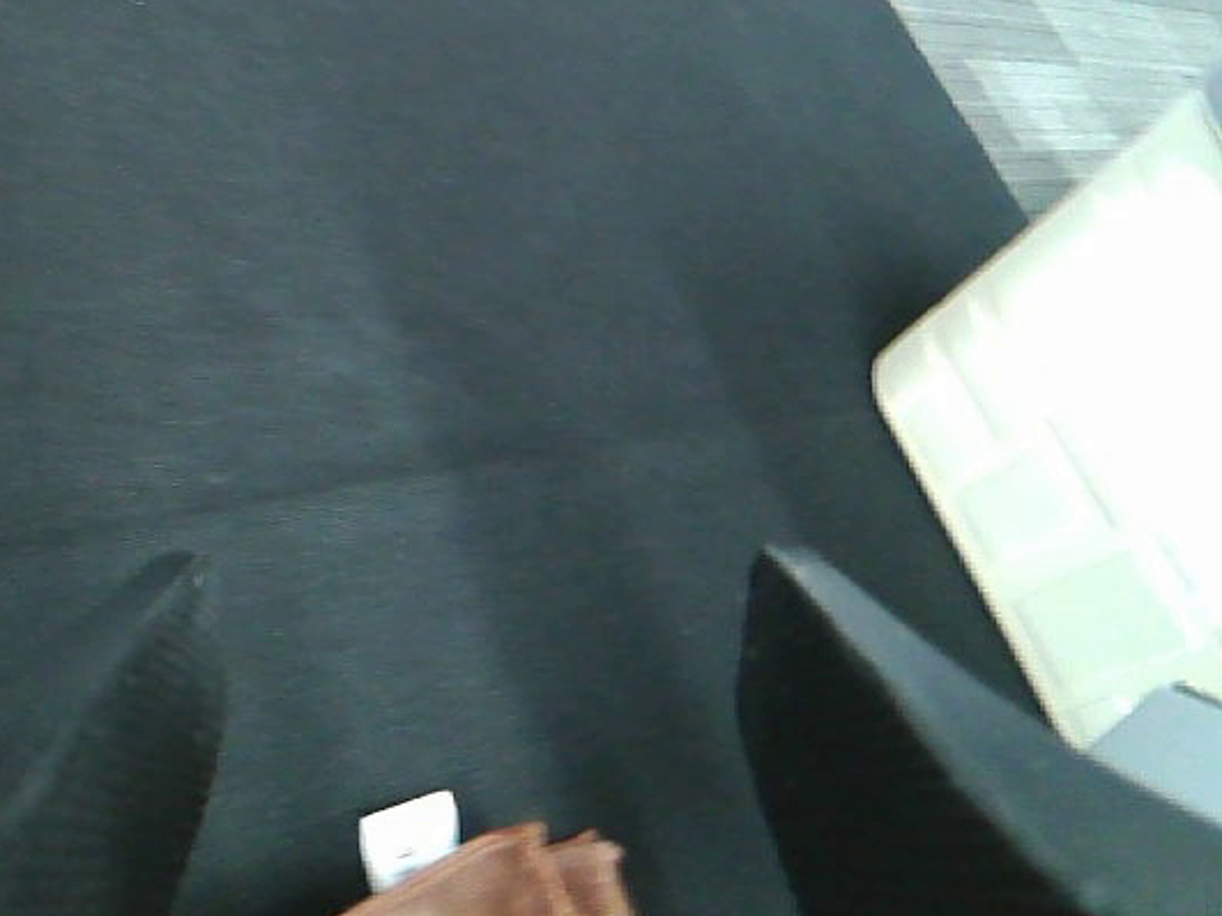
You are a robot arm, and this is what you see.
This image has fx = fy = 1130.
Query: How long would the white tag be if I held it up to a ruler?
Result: 3.0 cm
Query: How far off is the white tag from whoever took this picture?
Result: 32.9 cm
